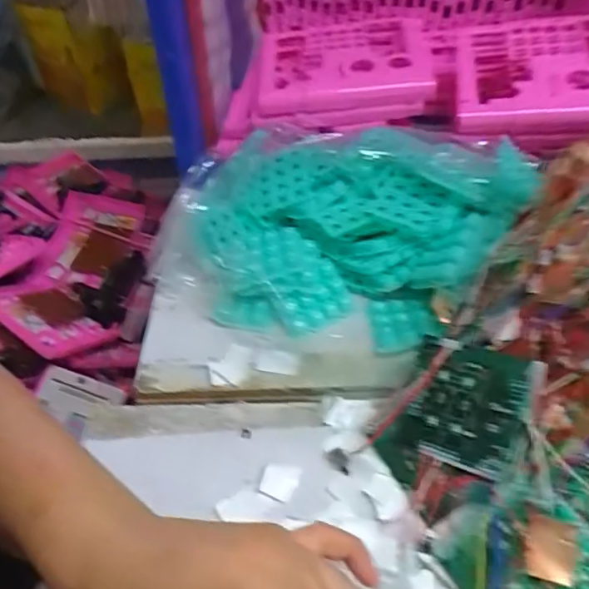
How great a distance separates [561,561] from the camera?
0.272 meters

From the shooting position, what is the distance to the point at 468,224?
1.265ft

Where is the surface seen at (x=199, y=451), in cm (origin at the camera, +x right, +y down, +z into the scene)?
(-6.5, 10.7, 36.3)

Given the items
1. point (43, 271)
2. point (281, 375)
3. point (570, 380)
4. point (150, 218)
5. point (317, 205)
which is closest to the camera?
point (570, 380)

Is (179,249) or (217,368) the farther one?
(179,249)

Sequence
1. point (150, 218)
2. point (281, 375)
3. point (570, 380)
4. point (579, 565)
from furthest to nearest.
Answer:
point (150, 218) → point (281, 375) → point (570, 380) → point (579, 565)

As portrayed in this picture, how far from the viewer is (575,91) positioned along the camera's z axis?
452mm

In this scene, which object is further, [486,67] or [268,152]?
[486,67]

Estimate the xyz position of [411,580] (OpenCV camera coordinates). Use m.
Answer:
(0.064, 0.156, 0.289)

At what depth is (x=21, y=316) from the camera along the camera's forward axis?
0.731 m

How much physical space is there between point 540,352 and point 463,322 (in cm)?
4.7

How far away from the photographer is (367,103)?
0.489 meters

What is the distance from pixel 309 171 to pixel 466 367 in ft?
0.684

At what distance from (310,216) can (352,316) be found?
0.282 ft

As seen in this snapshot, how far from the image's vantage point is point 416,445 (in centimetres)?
32.9

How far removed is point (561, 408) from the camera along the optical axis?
0.309 m

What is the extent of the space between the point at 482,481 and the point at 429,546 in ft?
0.156

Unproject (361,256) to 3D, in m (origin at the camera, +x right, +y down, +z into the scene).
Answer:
(0.053, -0.030, 0.418)

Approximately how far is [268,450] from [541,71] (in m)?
0.400

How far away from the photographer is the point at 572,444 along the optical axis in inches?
11.78

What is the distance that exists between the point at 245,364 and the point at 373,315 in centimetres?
10.7

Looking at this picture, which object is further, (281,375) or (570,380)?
(281,375)

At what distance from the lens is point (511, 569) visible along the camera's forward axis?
27.9cm
